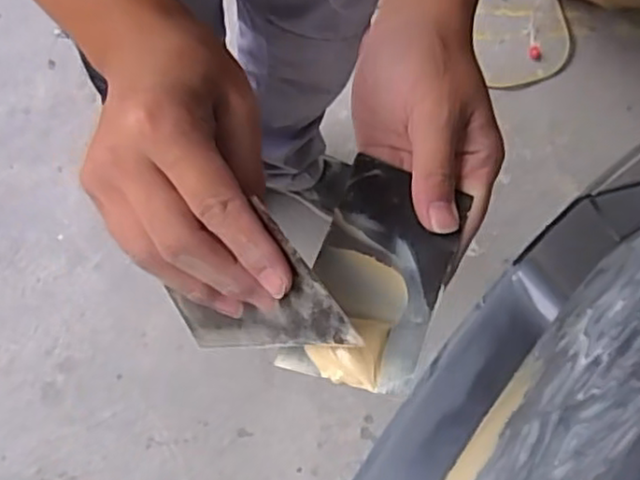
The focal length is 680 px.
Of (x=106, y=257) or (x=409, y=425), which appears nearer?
(x=409, y=425)

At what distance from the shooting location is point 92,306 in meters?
1.14

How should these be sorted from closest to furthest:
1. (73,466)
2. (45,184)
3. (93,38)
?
(93,38) < (73,466) < (45,184)

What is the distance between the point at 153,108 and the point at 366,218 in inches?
5.18

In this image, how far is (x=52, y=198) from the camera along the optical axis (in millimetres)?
1210

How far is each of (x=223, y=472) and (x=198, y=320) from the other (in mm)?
781

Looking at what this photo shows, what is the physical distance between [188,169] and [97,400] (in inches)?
36.87

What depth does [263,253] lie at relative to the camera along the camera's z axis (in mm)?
283

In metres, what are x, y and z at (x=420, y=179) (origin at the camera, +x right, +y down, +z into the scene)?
(0.049, -0.030, 0.338)

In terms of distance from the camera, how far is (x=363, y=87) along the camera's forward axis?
372mm

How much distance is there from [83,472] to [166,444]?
0.457 ft

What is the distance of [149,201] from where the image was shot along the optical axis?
0.933ft

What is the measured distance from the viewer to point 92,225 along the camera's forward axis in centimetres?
118.8

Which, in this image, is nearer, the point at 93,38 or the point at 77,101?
the point at 93,38

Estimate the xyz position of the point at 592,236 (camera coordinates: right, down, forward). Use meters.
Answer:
(0.210, -0.002, 0.533)

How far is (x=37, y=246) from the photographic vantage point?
1183mm

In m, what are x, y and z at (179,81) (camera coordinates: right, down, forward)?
(-0.059, -0.067, 0.289)

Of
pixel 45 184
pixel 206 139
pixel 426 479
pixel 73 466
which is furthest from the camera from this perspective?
pixel 45 184

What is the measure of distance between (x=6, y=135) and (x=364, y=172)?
1071 mm

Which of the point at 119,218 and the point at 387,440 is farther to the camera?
the point at 387,440

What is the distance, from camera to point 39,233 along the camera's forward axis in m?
1.19

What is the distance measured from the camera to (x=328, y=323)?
0.971 ft

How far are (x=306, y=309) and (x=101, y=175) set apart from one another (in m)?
0.11
